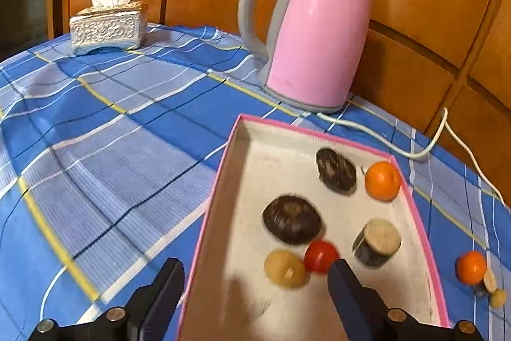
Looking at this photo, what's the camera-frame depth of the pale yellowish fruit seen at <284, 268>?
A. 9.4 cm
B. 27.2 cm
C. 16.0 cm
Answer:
C.
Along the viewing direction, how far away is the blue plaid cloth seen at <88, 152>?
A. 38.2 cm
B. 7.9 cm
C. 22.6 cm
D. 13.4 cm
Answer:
C.
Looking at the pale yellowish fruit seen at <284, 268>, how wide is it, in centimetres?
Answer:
2.6 cm
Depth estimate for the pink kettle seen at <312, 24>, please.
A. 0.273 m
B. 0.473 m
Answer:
A.
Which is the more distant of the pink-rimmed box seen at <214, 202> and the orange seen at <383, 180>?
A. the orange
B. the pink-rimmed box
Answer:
A.
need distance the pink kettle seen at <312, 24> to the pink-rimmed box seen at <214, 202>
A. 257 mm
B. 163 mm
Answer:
A.
